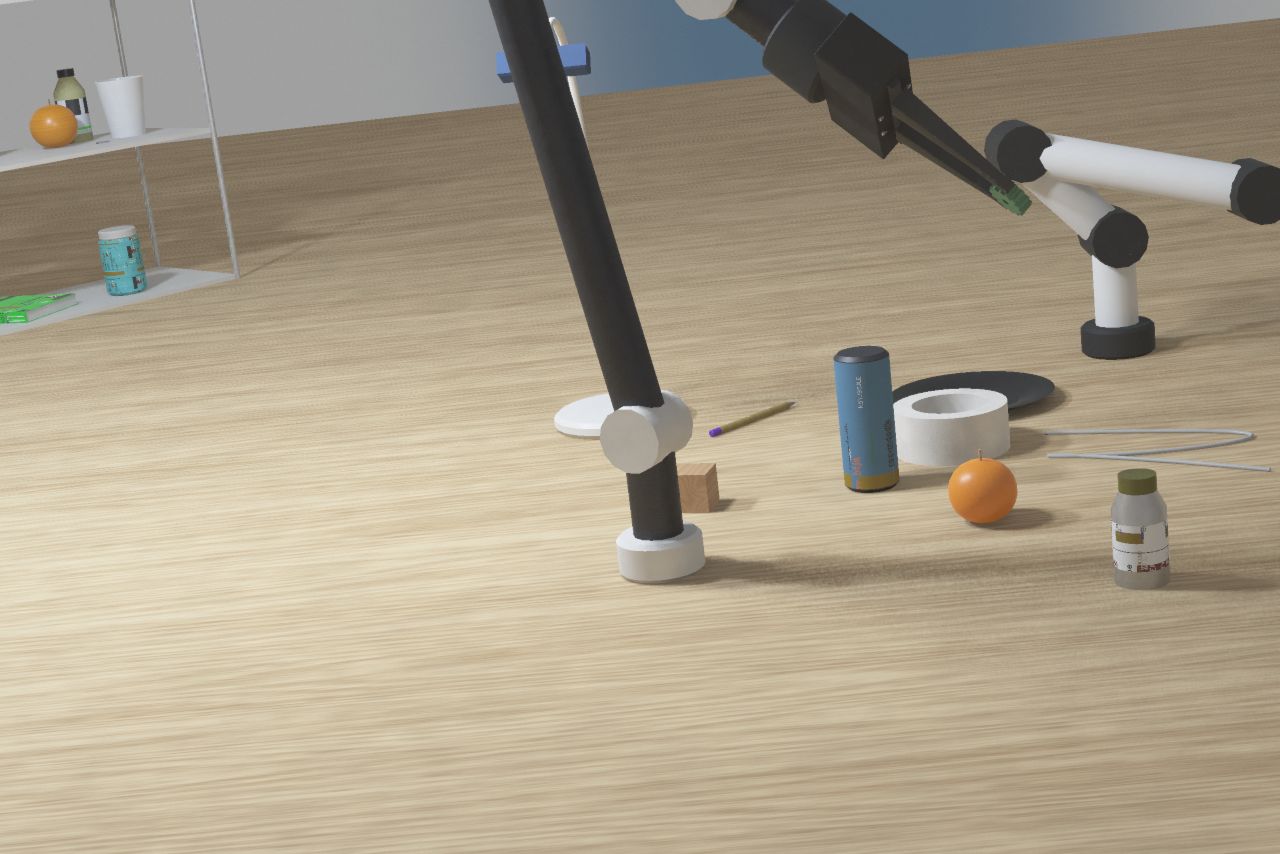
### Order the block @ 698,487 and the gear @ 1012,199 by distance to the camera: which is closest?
gear

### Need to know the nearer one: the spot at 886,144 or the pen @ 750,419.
spot at 886,144

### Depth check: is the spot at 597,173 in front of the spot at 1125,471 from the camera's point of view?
Nope

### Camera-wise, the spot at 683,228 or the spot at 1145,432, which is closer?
spot at 1145,432

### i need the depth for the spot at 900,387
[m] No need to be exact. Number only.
2.2

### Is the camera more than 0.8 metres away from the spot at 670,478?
Yep

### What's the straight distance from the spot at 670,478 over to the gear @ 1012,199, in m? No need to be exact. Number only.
0.4

